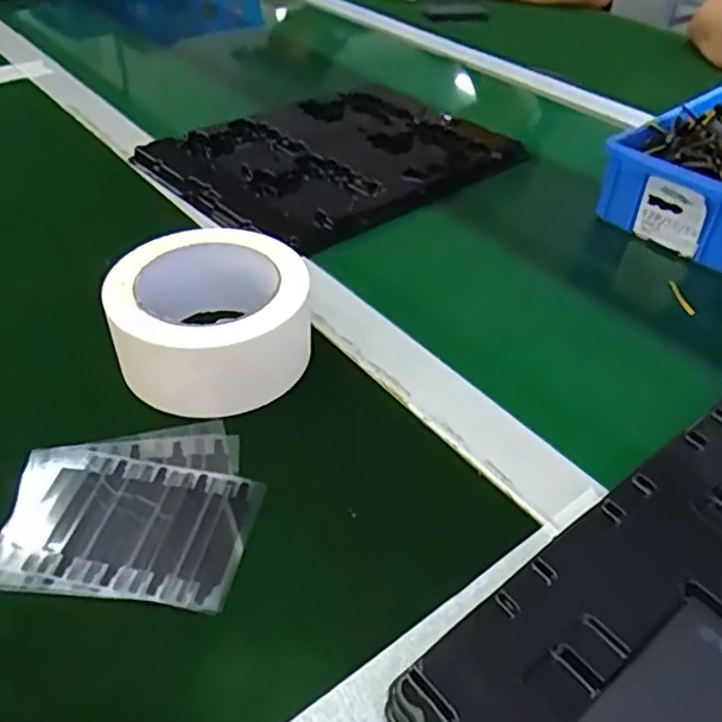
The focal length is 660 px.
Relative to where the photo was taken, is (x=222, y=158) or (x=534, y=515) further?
(x=222, y=158)

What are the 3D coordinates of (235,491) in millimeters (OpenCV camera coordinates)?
(-63, 65, 334)

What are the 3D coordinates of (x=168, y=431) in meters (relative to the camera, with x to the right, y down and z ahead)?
(-0.106, 0.039, 0.366)

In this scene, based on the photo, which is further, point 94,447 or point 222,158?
point 222,158

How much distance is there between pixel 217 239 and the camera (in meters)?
0.41

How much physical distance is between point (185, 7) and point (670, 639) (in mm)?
1295

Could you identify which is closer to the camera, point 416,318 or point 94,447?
point 94,447

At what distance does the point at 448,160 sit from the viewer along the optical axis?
0.61m

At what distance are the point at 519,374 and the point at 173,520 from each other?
342 mm

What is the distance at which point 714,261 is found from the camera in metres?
0.50

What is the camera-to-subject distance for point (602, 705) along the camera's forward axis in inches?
9.59

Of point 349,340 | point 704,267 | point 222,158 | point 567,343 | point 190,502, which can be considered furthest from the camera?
point 222,158

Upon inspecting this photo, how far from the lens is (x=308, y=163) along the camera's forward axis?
1.971ft

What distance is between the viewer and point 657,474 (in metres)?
0.33

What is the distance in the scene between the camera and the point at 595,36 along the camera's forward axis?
1.04 meters

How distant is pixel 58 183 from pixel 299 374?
0.38 meters

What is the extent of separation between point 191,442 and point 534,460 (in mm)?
184

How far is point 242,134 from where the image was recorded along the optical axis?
2.144 ft

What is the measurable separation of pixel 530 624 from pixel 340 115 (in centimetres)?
59.9

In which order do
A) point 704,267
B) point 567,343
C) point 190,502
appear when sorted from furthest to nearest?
point 567,343
point 704,267
point 190,502

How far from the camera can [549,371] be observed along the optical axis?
566mm

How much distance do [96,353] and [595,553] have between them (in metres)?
0.29

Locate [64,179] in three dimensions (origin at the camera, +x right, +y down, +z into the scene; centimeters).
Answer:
(-27.7, -16.9, 62.1)
